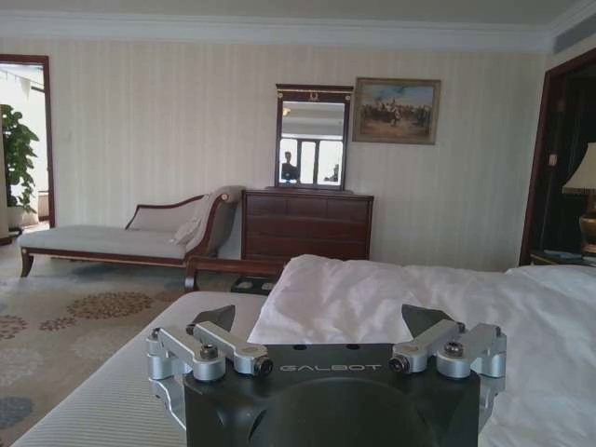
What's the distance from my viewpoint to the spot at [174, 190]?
12.2 ft

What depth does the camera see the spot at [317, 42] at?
11.4 ft

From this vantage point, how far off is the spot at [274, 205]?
10.6 ft

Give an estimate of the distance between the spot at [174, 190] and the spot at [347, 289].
9.4 ft

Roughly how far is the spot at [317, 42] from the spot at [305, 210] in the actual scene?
5.4 ft

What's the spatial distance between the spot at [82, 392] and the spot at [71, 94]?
12.0 ft

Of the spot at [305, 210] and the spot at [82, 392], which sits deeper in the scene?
the spot at [305, 210]

